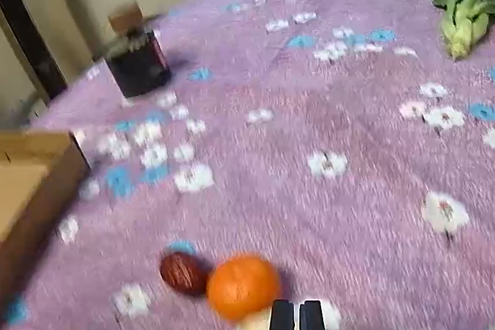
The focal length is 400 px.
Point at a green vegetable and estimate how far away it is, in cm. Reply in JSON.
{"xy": [472, 6], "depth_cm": 31.0}
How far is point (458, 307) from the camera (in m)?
0.16
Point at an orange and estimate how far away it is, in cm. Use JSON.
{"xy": [243, 284], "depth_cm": 16.8}
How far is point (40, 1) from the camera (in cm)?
137.3
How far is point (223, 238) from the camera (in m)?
0.22
